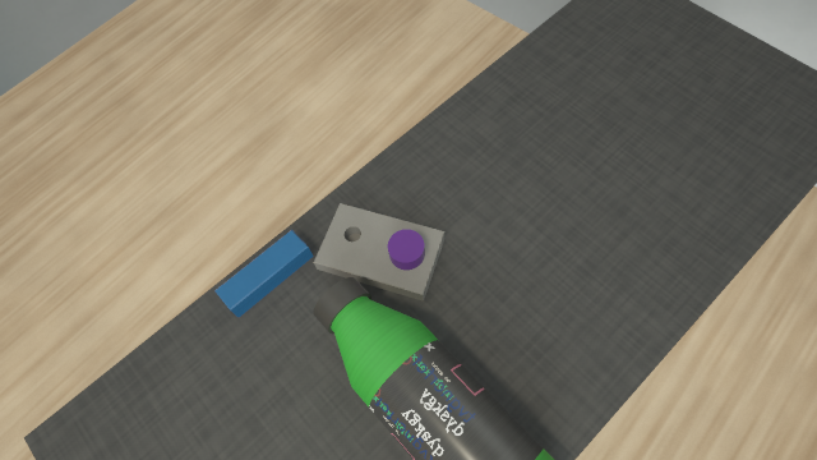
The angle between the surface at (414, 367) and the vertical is 83 degrees.
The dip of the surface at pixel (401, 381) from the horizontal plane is 14 degrees.
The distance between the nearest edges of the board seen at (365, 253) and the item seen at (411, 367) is 1 centimeter.
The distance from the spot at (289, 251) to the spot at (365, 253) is 5 centimeters.
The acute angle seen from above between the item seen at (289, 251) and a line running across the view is 43 degrees.
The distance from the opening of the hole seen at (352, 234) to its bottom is 1 centimeter.
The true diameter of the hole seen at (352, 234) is 1 centimeter.
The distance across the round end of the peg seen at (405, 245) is 2 centimeters.
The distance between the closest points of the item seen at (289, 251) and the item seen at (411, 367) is 4 centimeters.
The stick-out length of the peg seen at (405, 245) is 1 centimeter.
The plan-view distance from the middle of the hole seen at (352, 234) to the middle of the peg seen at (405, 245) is 4 centimeters.
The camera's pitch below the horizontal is 63 degrees.
